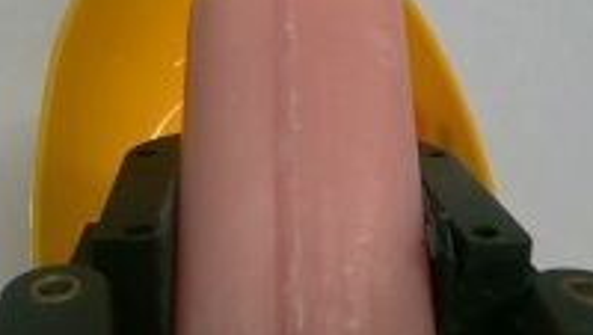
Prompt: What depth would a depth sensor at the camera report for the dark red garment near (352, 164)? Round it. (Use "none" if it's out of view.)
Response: none

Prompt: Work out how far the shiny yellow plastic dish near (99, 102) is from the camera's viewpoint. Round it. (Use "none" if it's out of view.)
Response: 4 in

